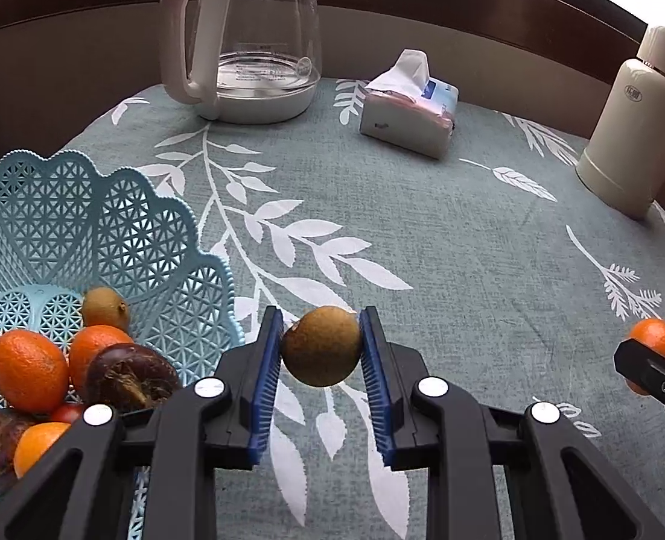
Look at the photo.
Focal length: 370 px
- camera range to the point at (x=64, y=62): 478 millimeters
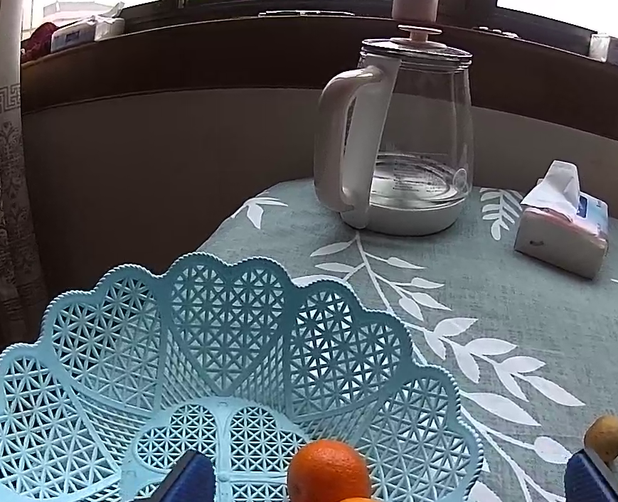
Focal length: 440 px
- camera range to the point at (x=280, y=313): 249 millimeters
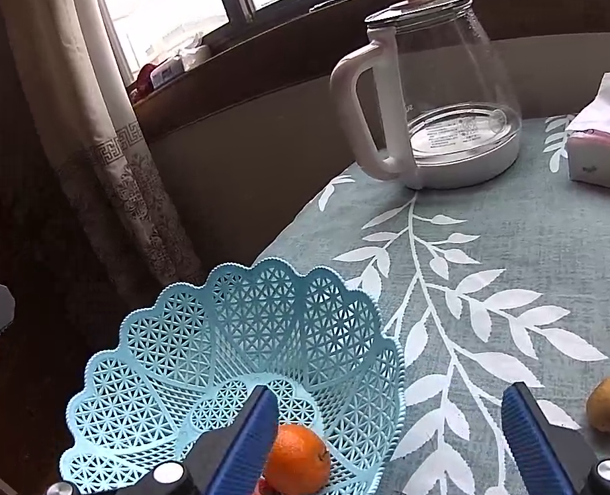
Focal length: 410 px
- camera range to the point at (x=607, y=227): 249 millimeters
